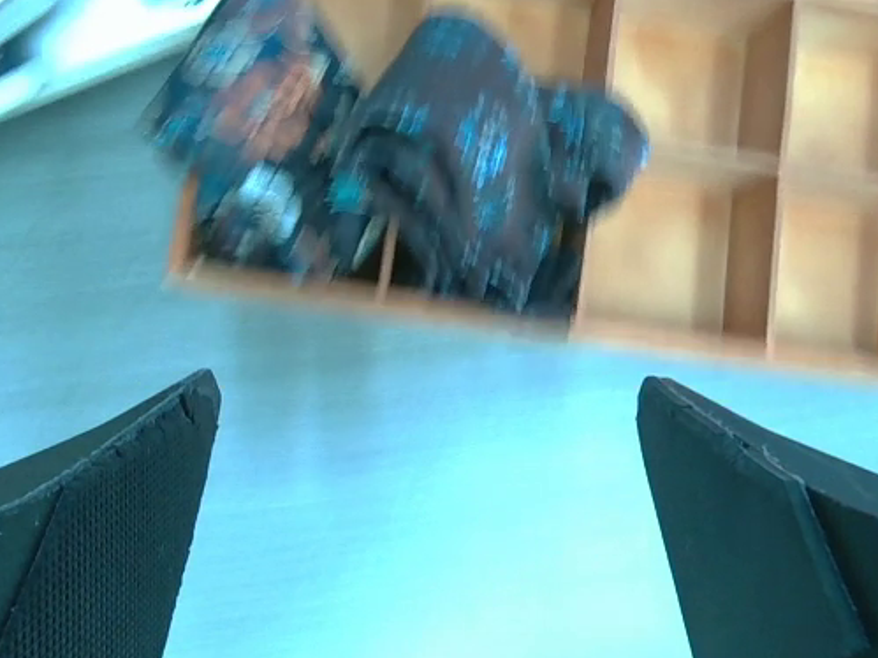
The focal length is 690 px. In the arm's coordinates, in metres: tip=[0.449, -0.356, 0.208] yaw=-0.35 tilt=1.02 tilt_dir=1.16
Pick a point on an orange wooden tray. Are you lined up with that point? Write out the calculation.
Orange wooden tray: pixel (847, 143)
Spot straight below the gripper: (404, 395)
Offset right in the picture ~ 0.229 m
Offset up in the picture ~ 0.130 m
Picture right, in the arm's axes = (cos(yaw), sin(yaw)) = (cos(-0.35), sin(-0.35)) = (0.939, -0.343)
Picture up, in the arm's axes = (-sin(yaw), cos(yaw)) = (0.343, 0.939)
Move = offset right * picture right + offset up * picture up = 0.229 * (0.939, -0.343) + 0.130 * (0.343, 0.939) = (0.260, 0.044) m
New position = tip + move = (0.449, -0.356) + (0.260, 0.044) = (0.709, -0.312) m
Length of the move = sqrt(0.260**2 + 0.044**2) = 0.264 m
Lined up (within 0.02 m)? 0.264 >= 0.02, so no
